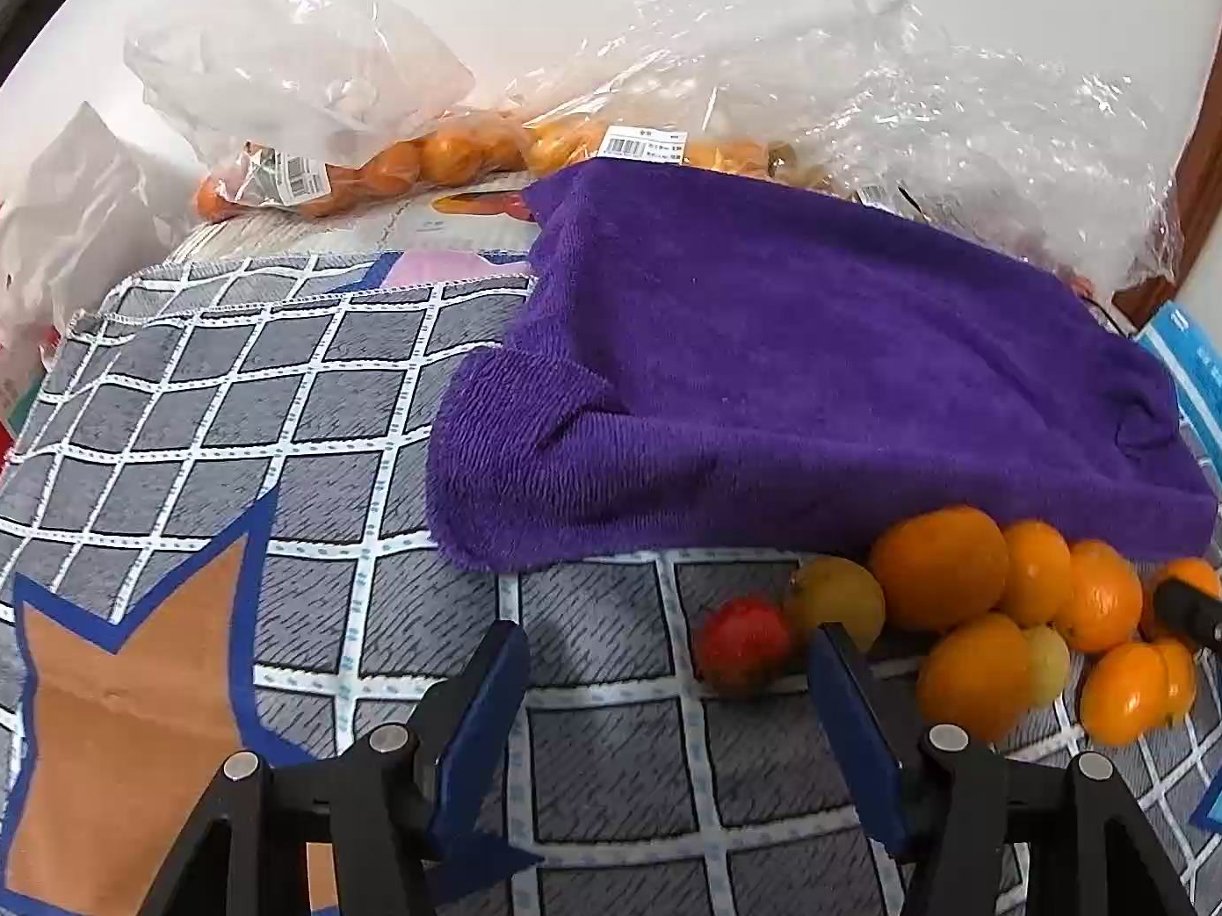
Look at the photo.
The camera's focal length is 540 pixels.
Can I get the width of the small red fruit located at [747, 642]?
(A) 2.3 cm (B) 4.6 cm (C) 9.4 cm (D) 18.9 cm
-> A
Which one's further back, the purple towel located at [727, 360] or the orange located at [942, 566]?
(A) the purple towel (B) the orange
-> A
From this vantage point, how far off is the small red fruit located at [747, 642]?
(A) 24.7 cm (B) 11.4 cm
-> B
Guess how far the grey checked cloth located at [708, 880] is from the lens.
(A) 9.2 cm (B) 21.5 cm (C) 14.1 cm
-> A
